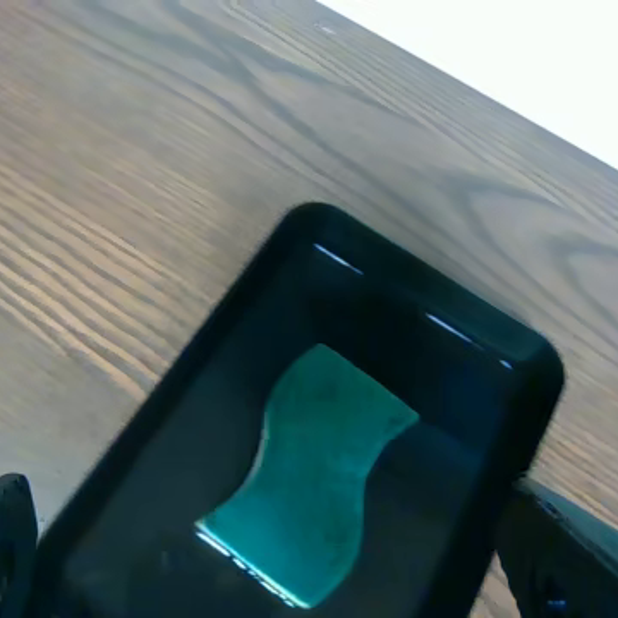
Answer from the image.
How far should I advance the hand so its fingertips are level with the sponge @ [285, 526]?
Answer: 5.0 in
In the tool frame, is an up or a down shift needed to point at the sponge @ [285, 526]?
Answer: down
